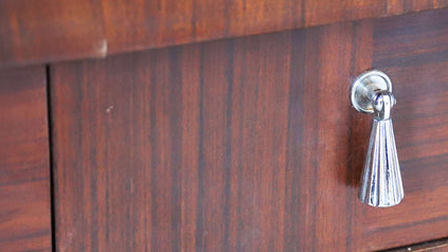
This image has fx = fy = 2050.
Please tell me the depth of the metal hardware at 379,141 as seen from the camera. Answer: about 93.2 cm
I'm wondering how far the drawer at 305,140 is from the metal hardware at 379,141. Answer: about 3.5 cm
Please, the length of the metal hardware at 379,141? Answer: about 6.3 cm
